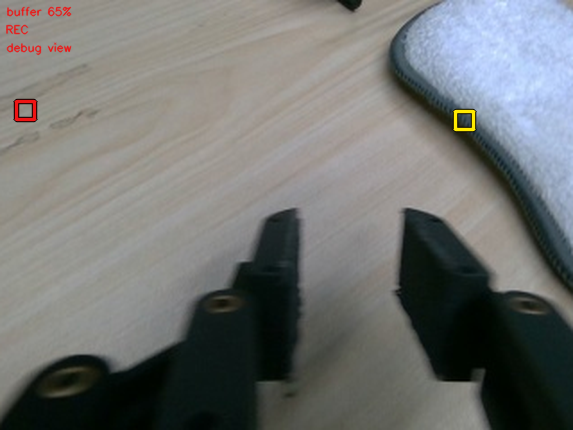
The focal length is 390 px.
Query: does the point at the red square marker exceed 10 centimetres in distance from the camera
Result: Yes.
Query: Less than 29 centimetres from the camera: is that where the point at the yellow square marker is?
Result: Yes.
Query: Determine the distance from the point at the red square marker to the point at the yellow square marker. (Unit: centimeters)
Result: 17.5 centimetres.
